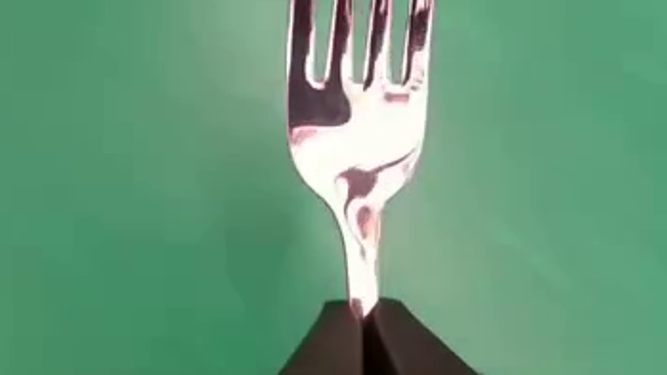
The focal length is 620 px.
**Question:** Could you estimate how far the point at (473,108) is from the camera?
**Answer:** 0.187 meters

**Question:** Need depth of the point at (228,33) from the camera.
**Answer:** 0.175 meters

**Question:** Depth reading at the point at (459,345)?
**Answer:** 0.178 meters

